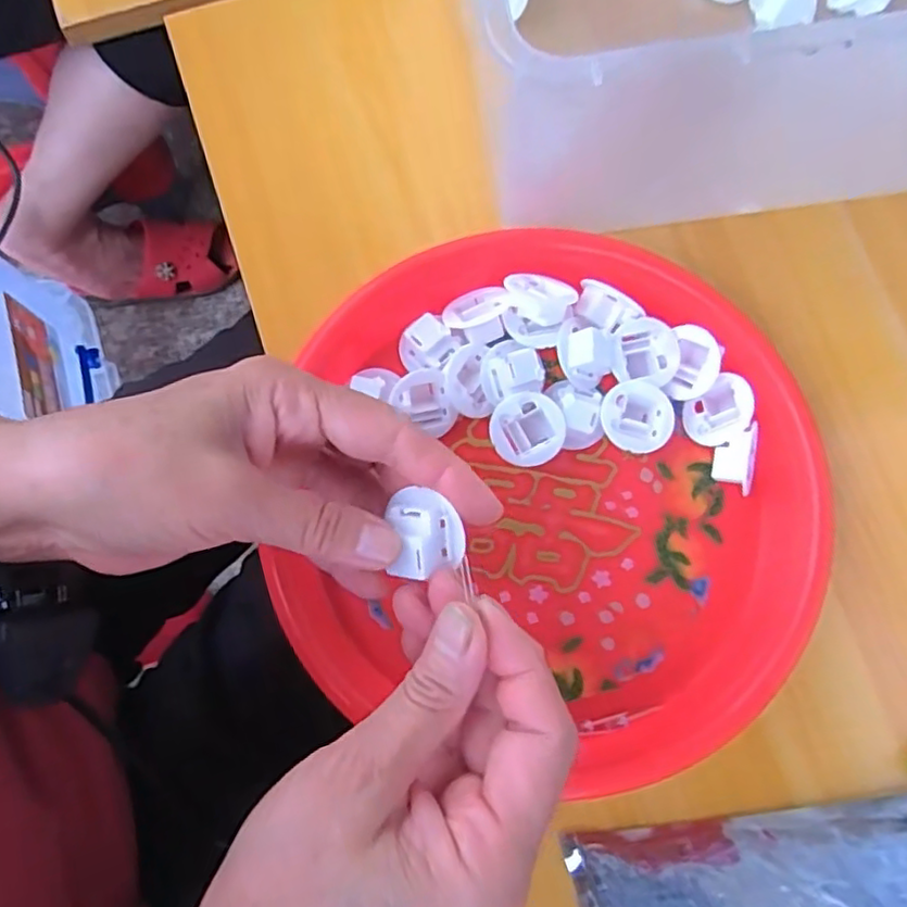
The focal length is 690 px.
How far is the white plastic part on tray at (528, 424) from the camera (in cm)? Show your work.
Edges: (489, 429), (566, 429)
Physical span ≈ 3.5 cm
Span in pixels = 566 − 489 = 77 px
Depth = focal length × physical span ÷ span in pixels = 690 × 3.5 ÷ 77 = 31.4 cm
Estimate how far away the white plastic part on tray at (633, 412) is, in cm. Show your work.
Edges: (638, 379), (638, 455)
Physical span ≈ 3.5 cm
Span in pixels = 455 − 379 = 76 px
Depth = focal length × physical span ÷ span in pixels = 690 × 3.5 ÷ 76 = 31.8 cm
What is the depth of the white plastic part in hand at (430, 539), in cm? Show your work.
Edges: (422, 487), (422, 582)
Physical span ≈ 3.1 cm
Span in pixels = 582 − 487 = 95 px
Depth = focal length × physical span ÷ span in pixels = 690 × 3.1 ÷ 95 = 22.5 cm
